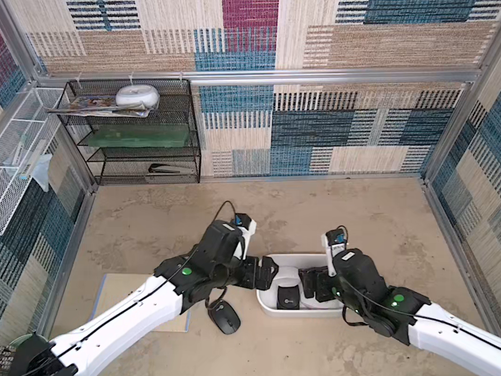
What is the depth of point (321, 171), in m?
1.260
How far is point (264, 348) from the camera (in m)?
0.873
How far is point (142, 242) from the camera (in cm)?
106.2
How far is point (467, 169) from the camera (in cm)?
105.8
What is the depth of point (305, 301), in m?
0.933
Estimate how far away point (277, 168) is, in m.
1.243
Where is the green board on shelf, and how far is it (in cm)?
(137, 136), 98.6 cm
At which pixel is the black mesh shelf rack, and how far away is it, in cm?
(139, 130), 110.0 cm
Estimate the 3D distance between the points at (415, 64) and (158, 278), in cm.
87.9
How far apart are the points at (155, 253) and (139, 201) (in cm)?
22.1
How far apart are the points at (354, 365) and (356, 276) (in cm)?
35.2
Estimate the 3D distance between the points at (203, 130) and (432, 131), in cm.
73.1
